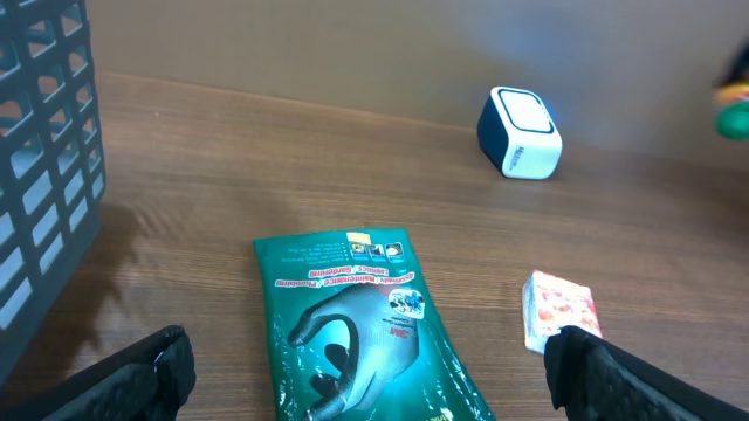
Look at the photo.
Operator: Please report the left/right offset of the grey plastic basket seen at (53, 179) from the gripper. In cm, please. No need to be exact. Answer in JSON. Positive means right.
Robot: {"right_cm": -20}
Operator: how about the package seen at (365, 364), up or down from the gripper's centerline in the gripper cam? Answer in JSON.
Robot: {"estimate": "down"}
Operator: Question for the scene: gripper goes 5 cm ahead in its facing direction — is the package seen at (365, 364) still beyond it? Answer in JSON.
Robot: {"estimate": true}
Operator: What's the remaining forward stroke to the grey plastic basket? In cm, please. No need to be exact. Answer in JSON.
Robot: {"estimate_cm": 14}
